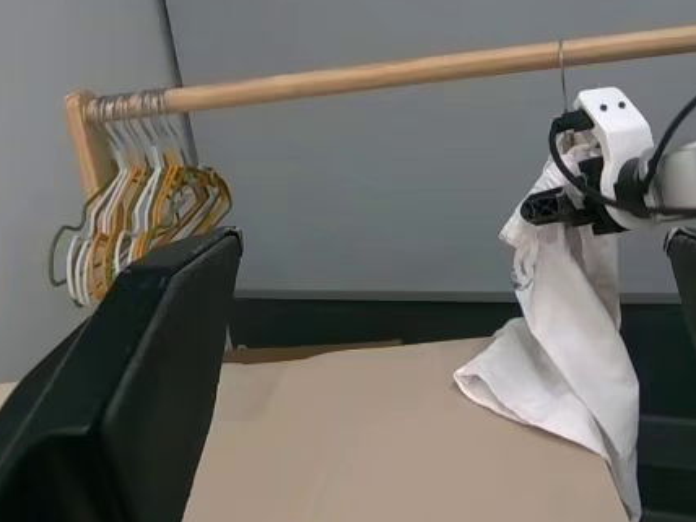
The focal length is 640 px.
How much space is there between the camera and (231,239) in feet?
0.333

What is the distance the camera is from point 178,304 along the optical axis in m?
0.078

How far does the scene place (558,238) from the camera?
0.543 metres

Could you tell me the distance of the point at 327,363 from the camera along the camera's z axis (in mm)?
717

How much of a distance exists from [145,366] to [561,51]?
0.578 meters

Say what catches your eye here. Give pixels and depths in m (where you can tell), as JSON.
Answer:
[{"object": "wooden rail", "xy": [456, 69], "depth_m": 0.610}, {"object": "shorts", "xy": [571, 326], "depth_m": 0.556}, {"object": "thin wire", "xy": [565, 95]}]

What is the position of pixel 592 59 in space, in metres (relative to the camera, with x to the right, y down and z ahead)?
(0.226, -0.187, 0.562)

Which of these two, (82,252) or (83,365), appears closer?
(83,365)

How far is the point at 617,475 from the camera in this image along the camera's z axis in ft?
1.651

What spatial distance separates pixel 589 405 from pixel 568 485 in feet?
0.244

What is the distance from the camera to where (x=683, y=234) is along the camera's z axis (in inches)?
3.98

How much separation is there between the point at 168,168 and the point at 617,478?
1.758ft

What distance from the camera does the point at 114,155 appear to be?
0.718 meters

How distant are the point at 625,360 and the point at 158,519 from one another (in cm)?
54.0

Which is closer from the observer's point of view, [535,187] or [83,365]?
[83,365]

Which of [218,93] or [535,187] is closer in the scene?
[535,187]

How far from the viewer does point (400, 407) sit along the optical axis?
2.017 ft

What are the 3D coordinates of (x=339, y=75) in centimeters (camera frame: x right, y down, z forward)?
(-1.0, -19.4, 65.6)
